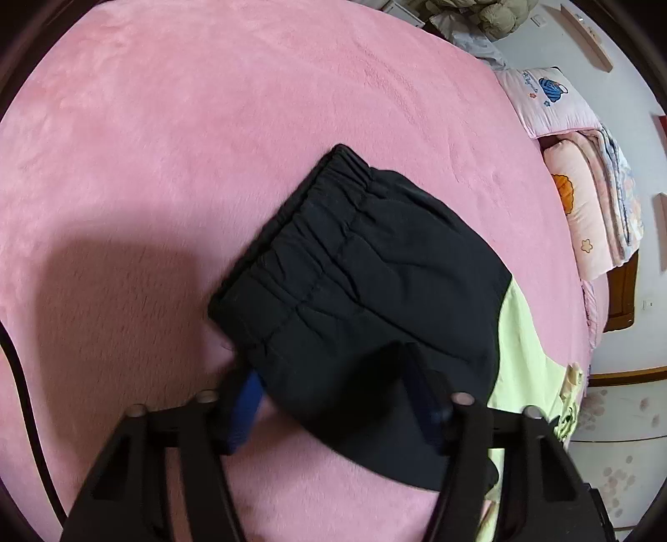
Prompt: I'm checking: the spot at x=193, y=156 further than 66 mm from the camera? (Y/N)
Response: Y

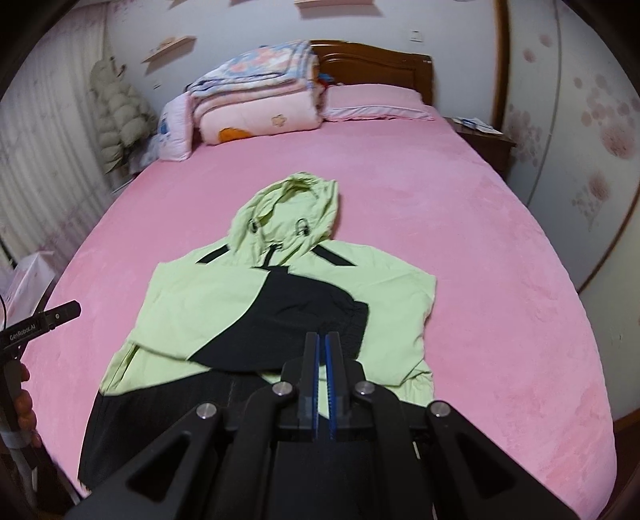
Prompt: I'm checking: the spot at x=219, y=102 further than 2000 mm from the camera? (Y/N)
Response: N

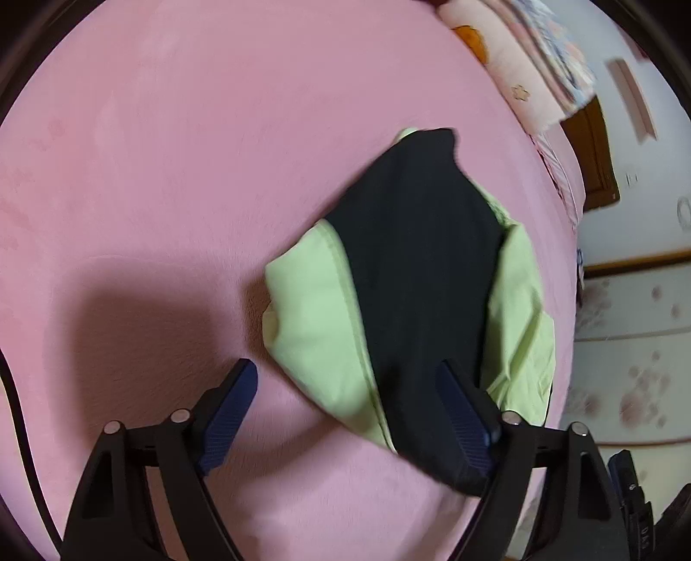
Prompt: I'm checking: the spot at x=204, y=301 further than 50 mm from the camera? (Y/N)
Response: Y

